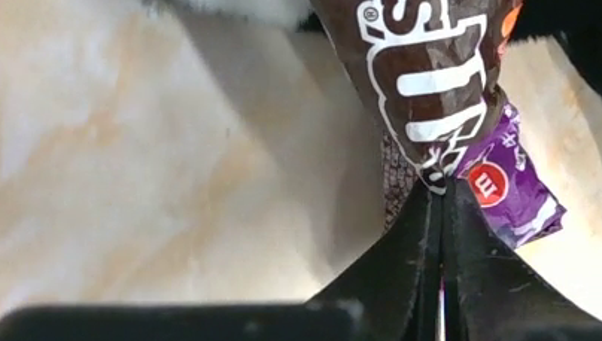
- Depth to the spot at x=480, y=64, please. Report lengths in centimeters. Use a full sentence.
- The distance between the lens and the spot at x=480, y=64 is 11.2 cm.
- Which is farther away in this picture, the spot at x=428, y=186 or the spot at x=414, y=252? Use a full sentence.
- Ranking the spot at x=428, y=186 and the spot at x=414, y=252 by depth, the farther comes out as the spot at x=428, y=186.
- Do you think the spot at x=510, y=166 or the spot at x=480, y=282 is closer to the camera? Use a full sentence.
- Of the spot at x=480, y=282 and the spot at x=510, y=166, the one nearer the lens is the spot at x=480, y=282.
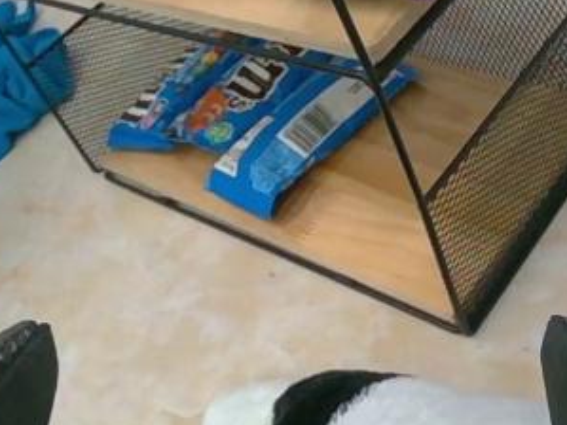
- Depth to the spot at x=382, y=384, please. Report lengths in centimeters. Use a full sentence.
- The distance between the lens and the spot at x=382, y=384 is 24.4 cm.
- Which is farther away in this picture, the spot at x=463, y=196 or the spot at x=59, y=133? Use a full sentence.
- Ranking the spot at x=463, y=196 and the spot at x=59, y=133 by depth, the farther comes out as the spot at x=59, y=133.
